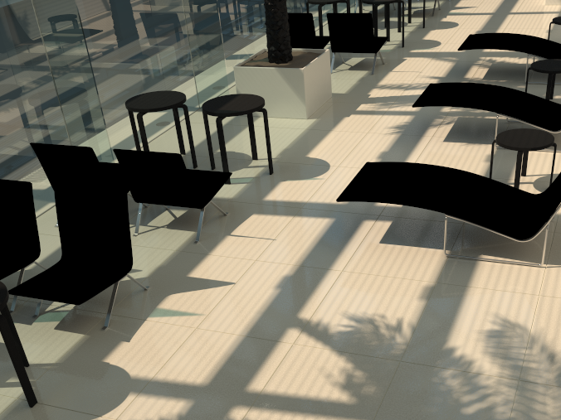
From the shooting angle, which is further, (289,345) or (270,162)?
(270,162)

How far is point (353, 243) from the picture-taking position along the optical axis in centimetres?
668

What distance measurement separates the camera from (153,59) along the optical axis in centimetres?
975

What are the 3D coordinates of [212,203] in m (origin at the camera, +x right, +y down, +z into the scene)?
(-0.66, -0.05, 7.22)

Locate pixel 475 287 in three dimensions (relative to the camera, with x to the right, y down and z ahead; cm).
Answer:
(158, 62, 580)

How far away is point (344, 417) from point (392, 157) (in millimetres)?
4549

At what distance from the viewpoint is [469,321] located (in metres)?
5.37

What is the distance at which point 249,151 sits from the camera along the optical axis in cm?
914

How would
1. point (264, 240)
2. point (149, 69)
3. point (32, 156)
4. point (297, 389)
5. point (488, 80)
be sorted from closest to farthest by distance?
point (297, 389) → point (264, 240) → point (32, 156) → point (149, 69) → point (488, 80)

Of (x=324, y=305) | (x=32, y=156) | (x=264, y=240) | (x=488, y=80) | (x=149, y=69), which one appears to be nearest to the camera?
(x=324, y=305)

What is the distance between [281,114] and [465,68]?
3296 mm

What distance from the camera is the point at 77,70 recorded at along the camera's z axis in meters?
7.88

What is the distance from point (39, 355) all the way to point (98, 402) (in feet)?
2.79

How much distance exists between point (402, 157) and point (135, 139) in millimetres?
3125

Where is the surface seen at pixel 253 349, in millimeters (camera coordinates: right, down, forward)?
(-204, 1020, 5290)

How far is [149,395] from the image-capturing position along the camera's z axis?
489 cm

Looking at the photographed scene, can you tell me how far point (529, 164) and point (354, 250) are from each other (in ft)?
8.64

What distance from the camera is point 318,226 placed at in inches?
279

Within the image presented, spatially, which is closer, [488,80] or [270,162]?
[270,162]

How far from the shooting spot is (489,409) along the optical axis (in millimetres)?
4425

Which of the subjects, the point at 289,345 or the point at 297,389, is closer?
the point at 297,389

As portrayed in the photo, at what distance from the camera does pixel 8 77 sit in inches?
294

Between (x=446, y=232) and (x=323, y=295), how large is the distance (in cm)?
153
